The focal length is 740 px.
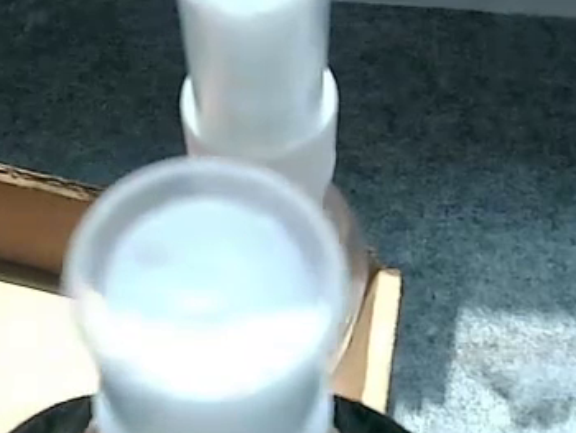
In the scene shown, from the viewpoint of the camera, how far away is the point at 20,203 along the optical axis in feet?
0.674

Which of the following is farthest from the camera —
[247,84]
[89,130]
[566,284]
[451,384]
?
[89,130]

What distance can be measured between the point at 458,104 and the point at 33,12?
0.175 meters

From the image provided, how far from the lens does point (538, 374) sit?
225 mm

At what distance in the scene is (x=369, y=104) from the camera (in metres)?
0.290

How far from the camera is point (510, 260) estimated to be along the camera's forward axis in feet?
0.821

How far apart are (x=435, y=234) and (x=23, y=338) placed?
0.137m

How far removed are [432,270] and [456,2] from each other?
0.451ft

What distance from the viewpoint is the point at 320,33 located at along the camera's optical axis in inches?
3.68

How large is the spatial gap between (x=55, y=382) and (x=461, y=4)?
0.230 m

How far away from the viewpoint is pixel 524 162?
27.8 cm

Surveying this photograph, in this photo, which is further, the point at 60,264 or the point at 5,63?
the point at 5,63

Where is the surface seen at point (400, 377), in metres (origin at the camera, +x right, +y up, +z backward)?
(0.033, -0.047, -0.219)

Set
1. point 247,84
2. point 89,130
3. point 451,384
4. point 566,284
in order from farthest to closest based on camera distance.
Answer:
point 89,130 > point 566,284 > point 451,384 > point 247,84

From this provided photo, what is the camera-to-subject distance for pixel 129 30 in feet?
0.996

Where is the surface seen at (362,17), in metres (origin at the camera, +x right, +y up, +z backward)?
(0.031, 0.083, -0.322)

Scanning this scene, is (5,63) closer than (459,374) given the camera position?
No

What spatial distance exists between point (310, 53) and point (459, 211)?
0.587 feet

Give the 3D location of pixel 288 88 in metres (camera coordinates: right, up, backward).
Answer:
(0.000, 0.016, -0.092)

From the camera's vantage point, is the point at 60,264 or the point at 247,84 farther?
the point at 60,264

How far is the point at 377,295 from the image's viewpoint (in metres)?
0.189

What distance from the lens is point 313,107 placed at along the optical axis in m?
0.100

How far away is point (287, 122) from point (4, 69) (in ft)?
0.726
